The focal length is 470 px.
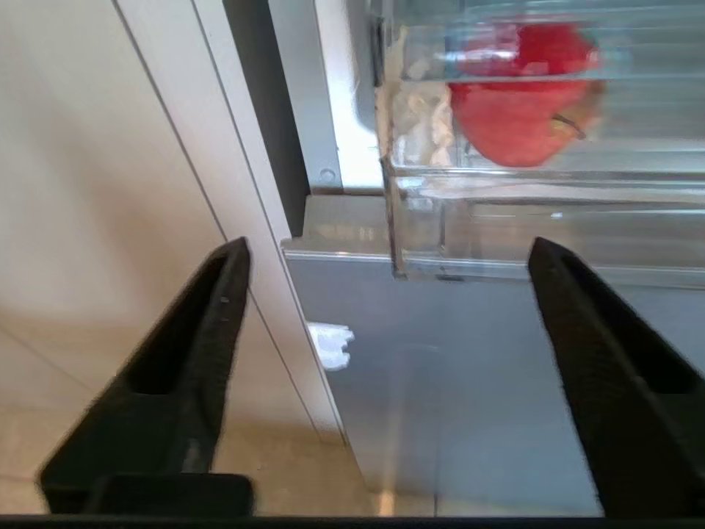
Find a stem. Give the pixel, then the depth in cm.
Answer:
(568,125), 32.9 cm

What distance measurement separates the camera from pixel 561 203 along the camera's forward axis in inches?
13.90

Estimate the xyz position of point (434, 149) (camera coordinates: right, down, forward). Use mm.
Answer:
(60, -84, 348)

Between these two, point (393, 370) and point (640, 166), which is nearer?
point (640, 166)

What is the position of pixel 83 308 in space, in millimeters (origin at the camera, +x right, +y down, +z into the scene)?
(-346, 57, 613)

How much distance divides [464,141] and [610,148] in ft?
0.334

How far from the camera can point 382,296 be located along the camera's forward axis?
14.61 inches

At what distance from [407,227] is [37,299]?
1.687ft

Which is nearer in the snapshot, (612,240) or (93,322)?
(612,240)

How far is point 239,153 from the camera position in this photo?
389 mm

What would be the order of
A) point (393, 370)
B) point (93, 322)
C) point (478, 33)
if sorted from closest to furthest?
point (478, 33) → point (393, 370) → point (93, 322)

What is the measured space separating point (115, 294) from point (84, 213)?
0.147 meters

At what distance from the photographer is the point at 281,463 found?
3.258 ft

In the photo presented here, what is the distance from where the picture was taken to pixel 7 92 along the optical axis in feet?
1.177

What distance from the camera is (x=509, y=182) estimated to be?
353 millimetres

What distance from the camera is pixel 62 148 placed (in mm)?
398

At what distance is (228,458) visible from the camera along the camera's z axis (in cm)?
99.8

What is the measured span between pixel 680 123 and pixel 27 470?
130.9 centimetres
